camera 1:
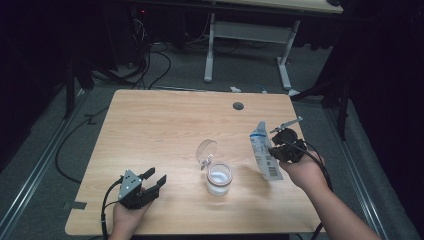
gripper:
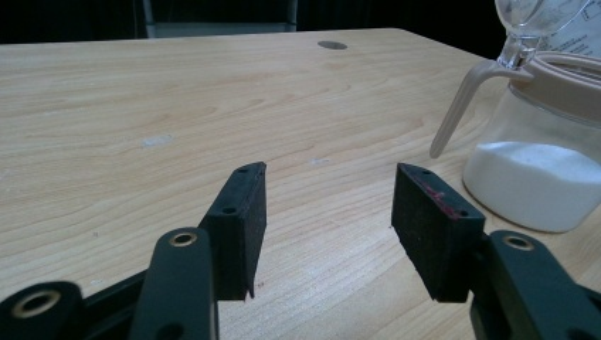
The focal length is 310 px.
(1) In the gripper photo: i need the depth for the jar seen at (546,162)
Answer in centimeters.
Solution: Approximately 17.8 centimeters.
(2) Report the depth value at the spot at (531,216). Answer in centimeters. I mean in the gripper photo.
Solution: Approximately 19.5 centimeters.
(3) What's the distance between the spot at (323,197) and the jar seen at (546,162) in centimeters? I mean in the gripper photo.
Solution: Approximately 13.3 centimeters.
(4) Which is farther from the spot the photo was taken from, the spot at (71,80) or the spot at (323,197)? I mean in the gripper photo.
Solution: The spot at (71,80).
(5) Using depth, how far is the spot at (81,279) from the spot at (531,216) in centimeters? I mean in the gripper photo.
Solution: Approximately 25.6 centimeters.
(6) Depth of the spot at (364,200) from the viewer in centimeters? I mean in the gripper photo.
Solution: Approximately 20.8 centimeters.
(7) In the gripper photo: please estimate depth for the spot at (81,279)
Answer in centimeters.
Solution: Approximately 14.2 centimeters.
